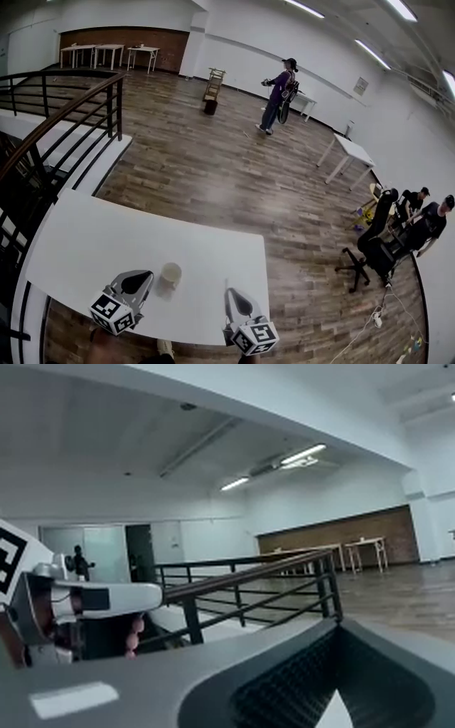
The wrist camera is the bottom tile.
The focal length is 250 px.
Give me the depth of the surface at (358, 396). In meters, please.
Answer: 2.715 m
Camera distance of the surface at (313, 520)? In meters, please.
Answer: 5.891 m
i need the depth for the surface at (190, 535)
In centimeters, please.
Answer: 665.9 cm
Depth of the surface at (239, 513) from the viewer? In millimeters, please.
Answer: 6832 mm
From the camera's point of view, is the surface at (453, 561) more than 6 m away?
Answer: no
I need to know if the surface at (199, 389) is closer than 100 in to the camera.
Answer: yes
